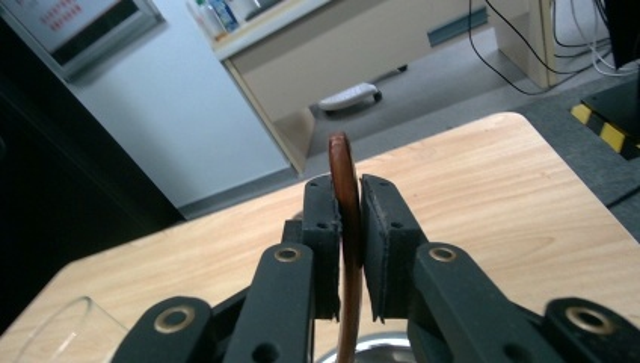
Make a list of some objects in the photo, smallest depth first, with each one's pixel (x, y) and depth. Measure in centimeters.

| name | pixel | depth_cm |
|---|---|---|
| beige desk | [492, 188] | 28.1 |
| beige desk | [338, 46] | 131.9 |
| framed wall sign | [70, 37] | 138.0 |

